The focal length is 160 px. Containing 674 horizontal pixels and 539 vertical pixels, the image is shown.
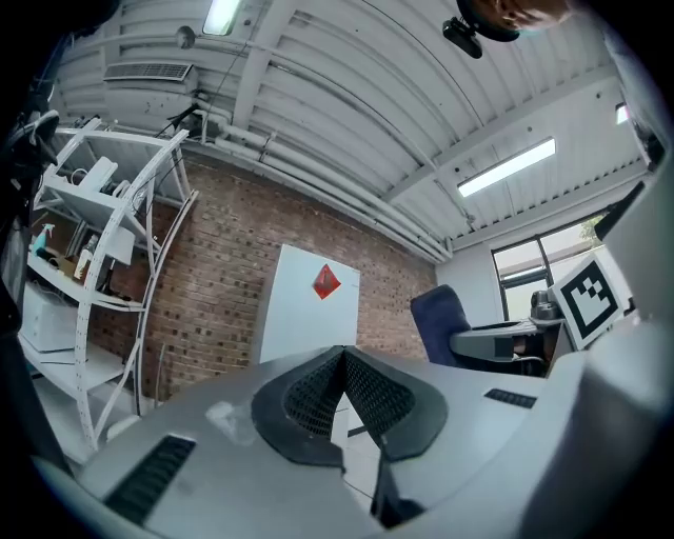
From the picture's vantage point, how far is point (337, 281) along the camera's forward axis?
0.913 meters

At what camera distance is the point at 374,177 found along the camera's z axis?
5.998ft

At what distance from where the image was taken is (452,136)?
114.0 centimetres

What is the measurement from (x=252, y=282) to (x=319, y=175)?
127.4 centimetres

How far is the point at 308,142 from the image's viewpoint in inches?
56.99

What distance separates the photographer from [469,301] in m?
2.430

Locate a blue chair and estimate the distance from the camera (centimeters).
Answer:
[443,315], 17.5 centimeters

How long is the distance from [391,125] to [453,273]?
2.799 metres

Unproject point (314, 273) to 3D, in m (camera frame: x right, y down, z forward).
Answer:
(-0.141, 0.022, 0.842)

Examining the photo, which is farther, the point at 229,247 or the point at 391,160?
the point at 391,160

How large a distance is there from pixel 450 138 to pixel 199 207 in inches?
97.48

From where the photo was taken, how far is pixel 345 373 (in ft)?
0.326

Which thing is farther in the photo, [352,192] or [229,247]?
[352,192]

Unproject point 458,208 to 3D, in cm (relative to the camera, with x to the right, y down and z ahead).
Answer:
(184.6, -94.7, 209.0)

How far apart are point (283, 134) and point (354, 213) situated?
125.5 cm

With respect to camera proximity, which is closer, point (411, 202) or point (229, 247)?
point (229, 247)

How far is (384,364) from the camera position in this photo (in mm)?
79

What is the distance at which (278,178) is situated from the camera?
5.046 ft
